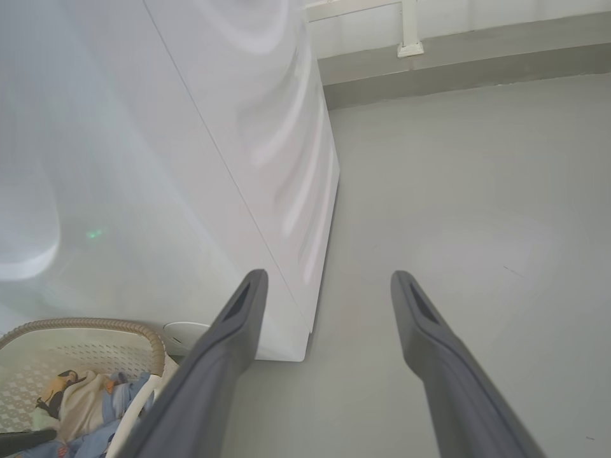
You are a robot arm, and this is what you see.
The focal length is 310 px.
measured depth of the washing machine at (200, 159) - 220 mm
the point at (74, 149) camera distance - 196 mm
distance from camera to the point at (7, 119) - 212 mm
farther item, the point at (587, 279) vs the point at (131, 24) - the point at (587, 279)
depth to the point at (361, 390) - 377 mm
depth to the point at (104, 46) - 156 mm
